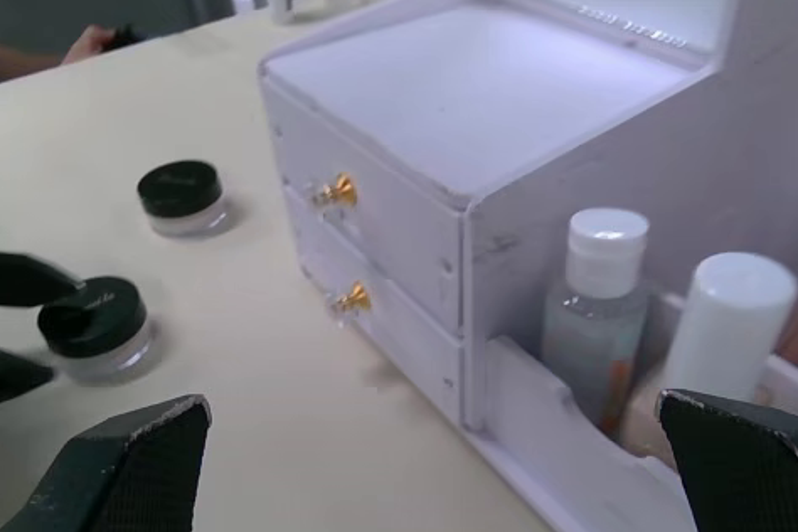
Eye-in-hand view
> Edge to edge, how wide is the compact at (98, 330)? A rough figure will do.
2 inches
